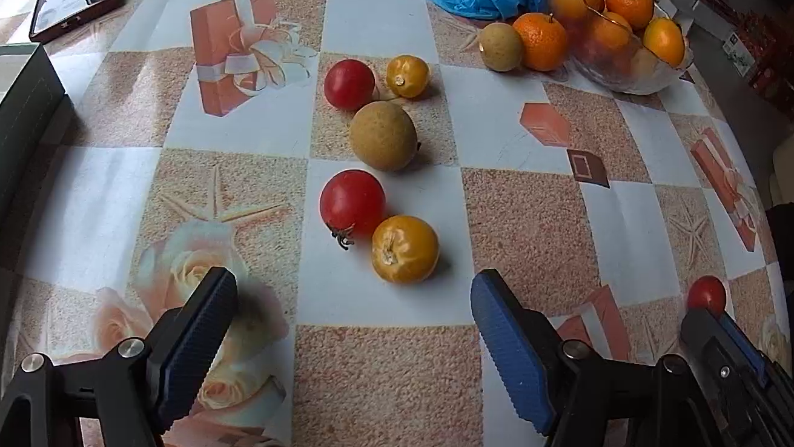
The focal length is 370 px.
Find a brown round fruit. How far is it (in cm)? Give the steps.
Position in the image: (383, 140)
Edges: (354, 116), (413, 155)
Apparent size = √((413 − 354)² + (155 − 116)²) = 71 px
True size ≈ 2.6 cm
Distance from the camera = focal length × true size / apparent size = 370 × 2.6 / 71 = 13.5 cm
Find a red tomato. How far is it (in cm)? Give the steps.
Position in the image: (353, 198)
Edges: (336, 174), (369, 235)
Apparent size = √((369 − 336)² + (235 − 174)²) = 69 px
True size ≈ 2.3 cm
Distance from the camera = focal length × true size / apparent size = 370 × 2.3 / 69 = 12.3 cm
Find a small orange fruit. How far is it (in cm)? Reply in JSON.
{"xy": [545, 39], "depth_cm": 17.8}
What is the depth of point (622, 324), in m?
0.122
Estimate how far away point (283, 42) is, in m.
0.187
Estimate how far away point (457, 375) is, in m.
0.110
